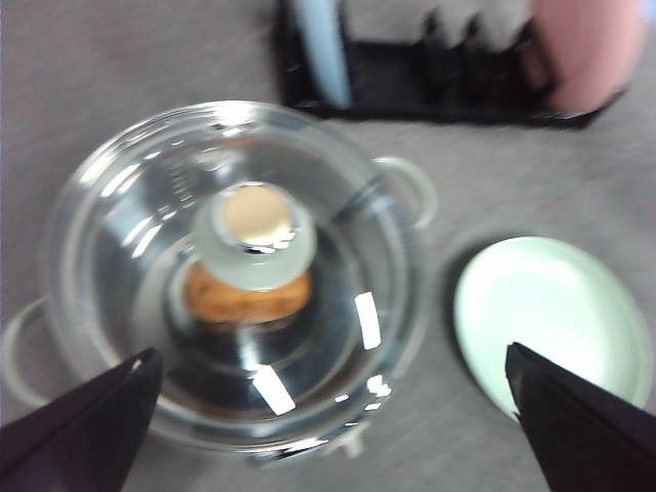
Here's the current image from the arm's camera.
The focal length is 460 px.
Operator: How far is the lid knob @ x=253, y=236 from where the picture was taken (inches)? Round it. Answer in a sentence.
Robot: The distance between the lens and the lid knob @ x=253, y=236 is 10 in.
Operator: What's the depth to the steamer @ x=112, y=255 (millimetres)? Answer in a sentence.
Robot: The estimated depth of the steamer @ x=112, y=255 from the camera is 322 mm.
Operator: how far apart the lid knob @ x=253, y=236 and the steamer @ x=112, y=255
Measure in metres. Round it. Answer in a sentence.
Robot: The straight-line distance between the lid knob @ x=253, y=236 and the steamer @ x=112, y=255 is 0.13 m.
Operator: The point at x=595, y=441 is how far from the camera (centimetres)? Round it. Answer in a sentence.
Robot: In this image, the depth of the point at x=595, y=441 is roughly 9 cm.
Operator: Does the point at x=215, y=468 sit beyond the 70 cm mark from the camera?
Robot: no
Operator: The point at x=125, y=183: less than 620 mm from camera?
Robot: yes
